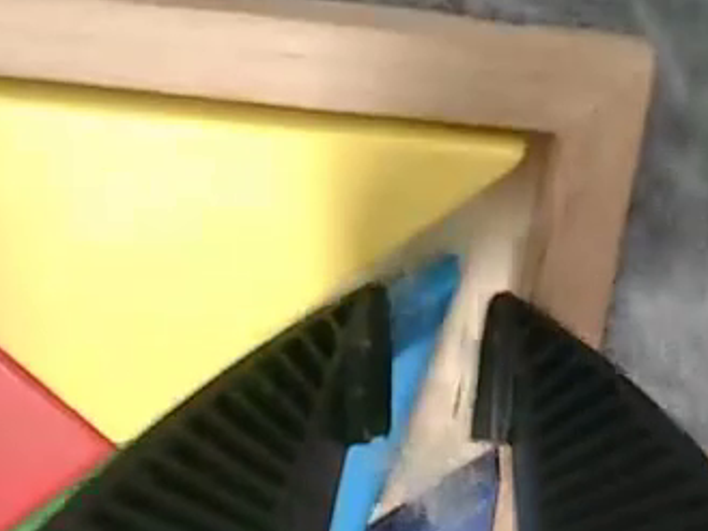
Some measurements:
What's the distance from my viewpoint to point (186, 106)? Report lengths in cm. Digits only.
11.4
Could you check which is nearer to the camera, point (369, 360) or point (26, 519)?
point (369, 360)
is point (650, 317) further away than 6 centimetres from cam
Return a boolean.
True
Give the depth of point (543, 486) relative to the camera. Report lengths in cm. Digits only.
9.6
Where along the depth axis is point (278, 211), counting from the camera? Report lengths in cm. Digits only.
11.8
